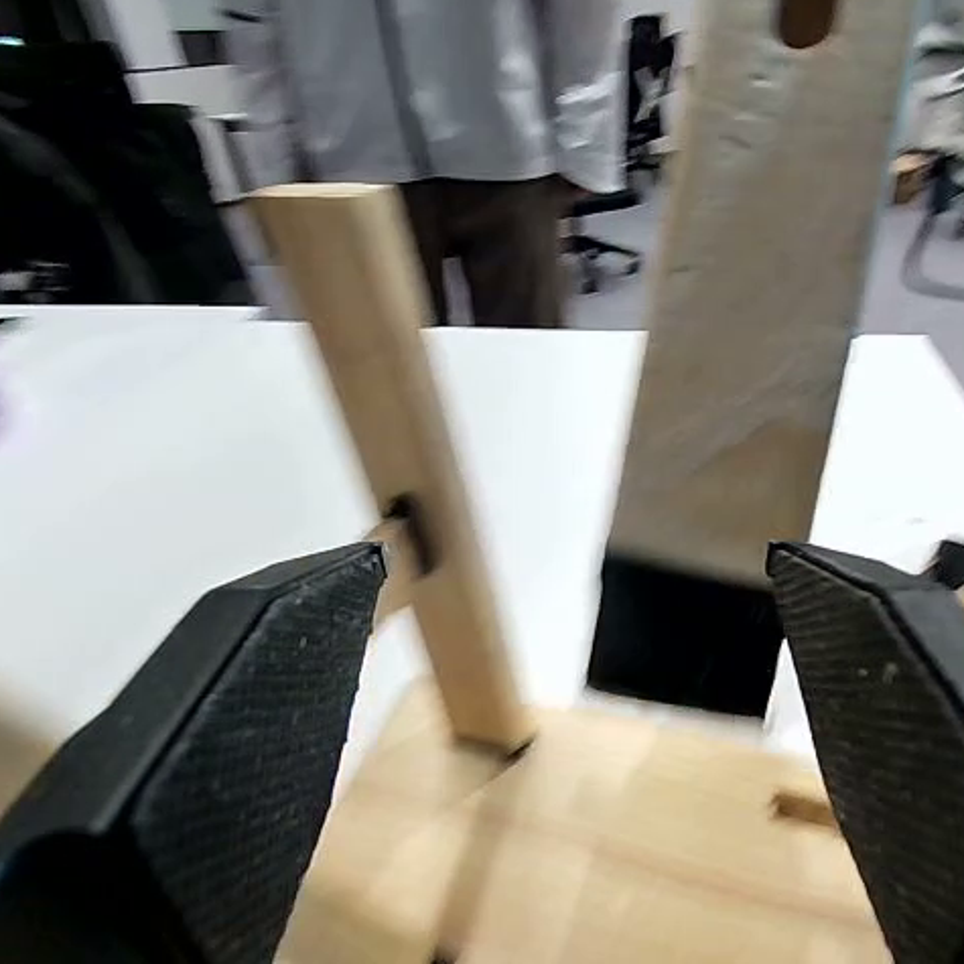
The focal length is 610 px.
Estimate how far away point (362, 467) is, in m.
0.194
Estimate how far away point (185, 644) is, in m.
0.063
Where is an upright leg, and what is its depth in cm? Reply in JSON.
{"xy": [396, 477], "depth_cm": 19.1}
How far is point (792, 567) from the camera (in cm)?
9.3
